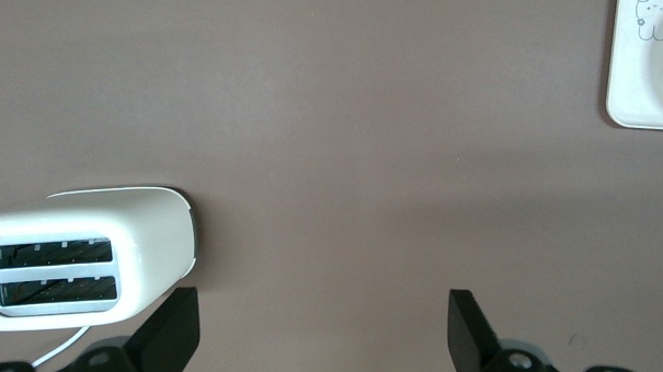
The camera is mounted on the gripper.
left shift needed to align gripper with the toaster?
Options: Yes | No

Yes

